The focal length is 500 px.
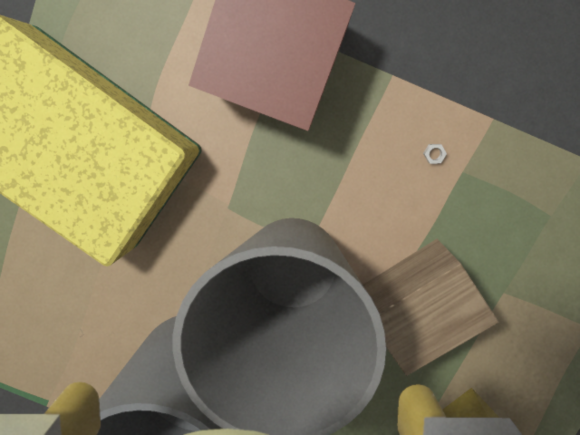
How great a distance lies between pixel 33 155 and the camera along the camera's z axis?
238 mm

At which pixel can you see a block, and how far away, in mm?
(428, 306), 233 mm

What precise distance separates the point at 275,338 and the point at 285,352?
1.3cm

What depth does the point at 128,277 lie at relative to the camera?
0.949 feet

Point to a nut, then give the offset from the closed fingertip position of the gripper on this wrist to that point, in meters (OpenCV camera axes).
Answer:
[430,149], offset (0.084, -0.090, 0.116)

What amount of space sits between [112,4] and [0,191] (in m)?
0.11

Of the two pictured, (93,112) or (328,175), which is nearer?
(93,112)

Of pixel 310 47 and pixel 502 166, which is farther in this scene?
pixel 502 166

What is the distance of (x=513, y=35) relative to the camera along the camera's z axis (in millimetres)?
252

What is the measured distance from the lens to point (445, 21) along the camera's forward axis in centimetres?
25.3

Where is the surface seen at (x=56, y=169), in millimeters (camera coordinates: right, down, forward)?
(-110, -23, 239)

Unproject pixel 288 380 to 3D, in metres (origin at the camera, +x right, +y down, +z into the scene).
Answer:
(-0.001, 0.071, 0.220)

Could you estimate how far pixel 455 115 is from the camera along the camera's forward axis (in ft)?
0.86

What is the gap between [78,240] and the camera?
0.805 feet

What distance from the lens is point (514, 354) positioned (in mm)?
285

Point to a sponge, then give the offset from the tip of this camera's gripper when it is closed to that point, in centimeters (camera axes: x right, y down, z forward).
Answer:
[82, 146], offset (-8.6, -8.8, 9.1)

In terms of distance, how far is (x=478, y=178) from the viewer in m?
0.27

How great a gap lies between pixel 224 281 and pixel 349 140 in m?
0.10

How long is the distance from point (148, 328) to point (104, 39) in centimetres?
16.2

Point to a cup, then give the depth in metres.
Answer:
(280, 335), 0.254 metres

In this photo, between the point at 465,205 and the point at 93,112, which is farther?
the point at 465,205
